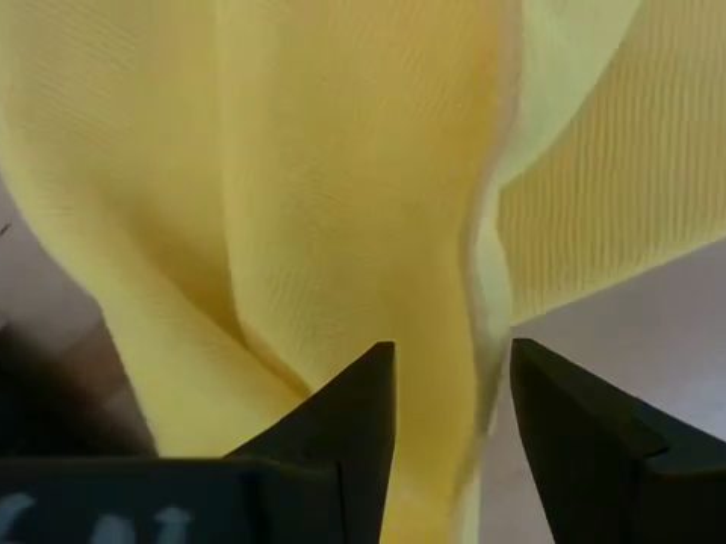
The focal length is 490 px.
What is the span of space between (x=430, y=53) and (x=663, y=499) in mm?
99

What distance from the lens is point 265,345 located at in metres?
0.146

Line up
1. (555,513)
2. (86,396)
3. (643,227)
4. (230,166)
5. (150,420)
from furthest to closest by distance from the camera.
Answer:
(86,396) → (150,420) → (230,166) → (643,227) → (555,513)

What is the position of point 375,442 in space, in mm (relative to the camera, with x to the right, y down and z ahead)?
(2, 27, 77)

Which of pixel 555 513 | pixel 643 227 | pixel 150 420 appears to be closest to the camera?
pixel 555 513

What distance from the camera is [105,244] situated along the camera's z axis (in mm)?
148

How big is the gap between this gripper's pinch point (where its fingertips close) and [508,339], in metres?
0.042

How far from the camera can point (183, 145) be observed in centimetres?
14.1

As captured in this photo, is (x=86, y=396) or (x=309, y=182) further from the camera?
(x=86, y=396)

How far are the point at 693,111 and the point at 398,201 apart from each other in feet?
0.235

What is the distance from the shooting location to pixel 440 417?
5.39 inches

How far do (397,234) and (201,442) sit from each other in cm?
9.1

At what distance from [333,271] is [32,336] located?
0.118 meters

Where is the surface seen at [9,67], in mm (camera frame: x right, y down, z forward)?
(-91, -53, 135)

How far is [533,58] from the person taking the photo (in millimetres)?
104

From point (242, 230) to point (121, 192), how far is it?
0.123ft

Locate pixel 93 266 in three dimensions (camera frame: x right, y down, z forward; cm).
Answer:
(-7.8, -0.2, 14.8)

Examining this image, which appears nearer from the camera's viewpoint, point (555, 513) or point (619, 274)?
point (555, 513)

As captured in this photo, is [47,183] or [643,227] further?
[47,183]

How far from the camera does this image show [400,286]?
133mm

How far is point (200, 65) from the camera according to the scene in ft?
0.430

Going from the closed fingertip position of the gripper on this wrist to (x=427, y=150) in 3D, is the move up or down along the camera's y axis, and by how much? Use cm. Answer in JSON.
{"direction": "up", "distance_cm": 5.0}

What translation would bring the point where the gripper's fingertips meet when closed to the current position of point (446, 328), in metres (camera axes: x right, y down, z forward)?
(0.003, -0.005, 0.023)

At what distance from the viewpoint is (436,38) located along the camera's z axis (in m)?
0.111

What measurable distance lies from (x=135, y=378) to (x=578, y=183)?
0.466 feet

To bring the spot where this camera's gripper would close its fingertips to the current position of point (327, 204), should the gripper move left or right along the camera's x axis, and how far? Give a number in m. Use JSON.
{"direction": "left", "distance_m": 0.029}

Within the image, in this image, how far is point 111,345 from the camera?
175mm
